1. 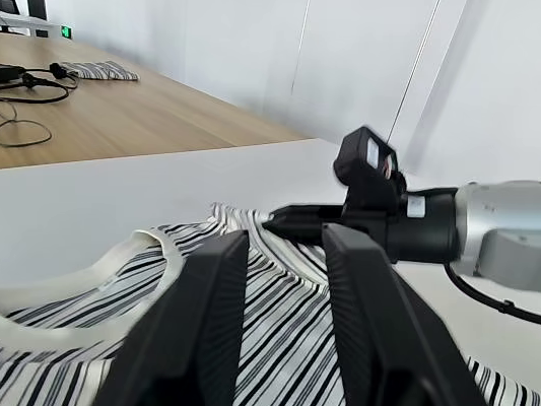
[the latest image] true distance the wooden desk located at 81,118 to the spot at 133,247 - 45.8 centimeters
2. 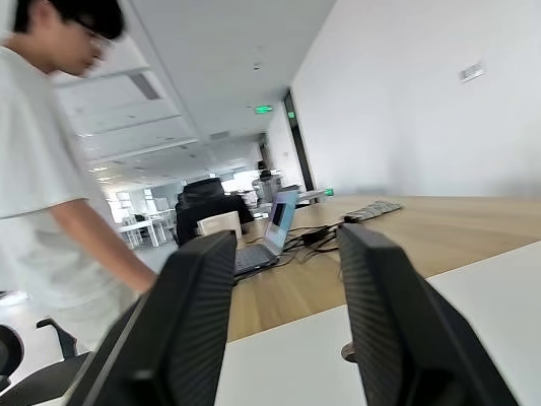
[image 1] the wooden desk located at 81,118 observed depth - 63.3 centimeters
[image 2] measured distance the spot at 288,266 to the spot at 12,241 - 66.6 centimeters
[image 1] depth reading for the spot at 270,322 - 27.1 centimeters
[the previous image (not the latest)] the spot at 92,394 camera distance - 18.3 centimeters
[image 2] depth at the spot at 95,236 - 68.2 centimeters
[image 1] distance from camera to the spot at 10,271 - 25.9 centimeters
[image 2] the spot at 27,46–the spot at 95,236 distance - 47.2 centimeters
